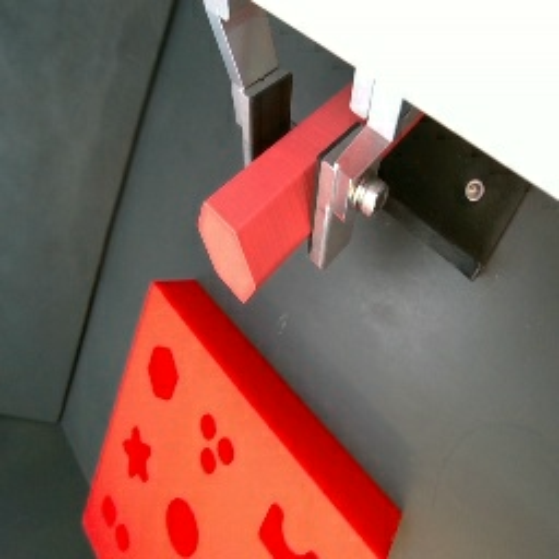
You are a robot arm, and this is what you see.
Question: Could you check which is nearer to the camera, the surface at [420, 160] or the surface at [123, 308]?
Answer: the surface at [420, 160]

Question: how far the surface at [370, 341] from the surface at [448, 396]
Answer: 5.5 cm

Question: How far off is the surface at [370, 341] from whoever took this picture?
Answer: 24.3 cm

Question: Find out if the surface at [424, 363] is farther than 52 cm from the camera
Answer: no

